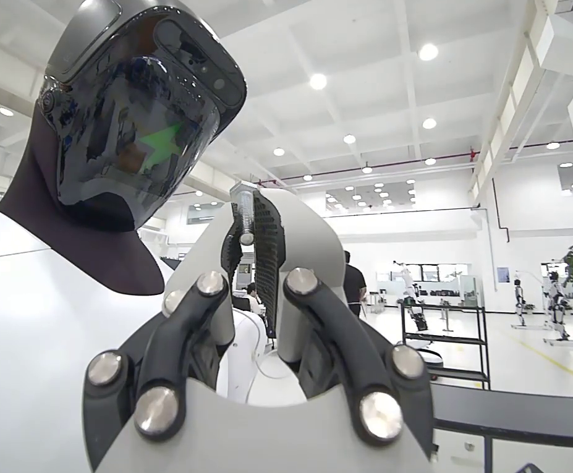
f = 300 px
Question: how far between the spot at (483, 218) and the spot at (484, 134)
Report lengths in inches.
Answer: Roughly 73.2 inches.

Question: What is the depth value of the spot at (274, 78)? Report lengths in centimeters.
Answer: Roughly 431.2 centimeters.

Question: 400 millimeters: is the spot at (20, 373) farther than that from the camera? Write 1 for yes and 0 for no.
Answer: 0

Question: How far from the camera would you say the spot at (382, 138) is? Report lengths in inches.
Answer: Roughly 239.8 inches.

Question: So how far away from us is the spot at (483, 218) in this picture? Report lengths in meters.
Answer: Roughly 6.689 meters.

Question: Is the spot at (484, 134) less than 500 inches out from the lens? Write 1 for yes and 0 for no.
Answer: 1

